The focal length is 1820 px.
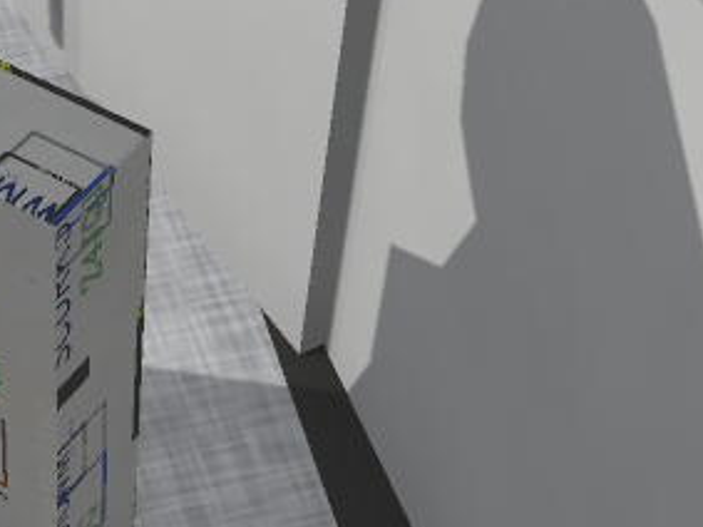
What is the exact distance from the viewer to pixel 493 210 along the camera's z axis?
1.483 feet

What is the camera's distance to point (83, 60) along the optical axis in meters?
0.661

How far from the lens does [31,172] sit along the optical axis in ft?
1.266

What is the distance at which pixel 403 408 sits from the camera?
54.0 cm

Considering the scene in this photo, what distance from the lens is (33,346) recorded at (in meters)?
0.408

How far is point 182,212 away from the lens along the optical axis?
0.636 m

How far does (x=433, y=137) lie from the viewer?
1.568ft
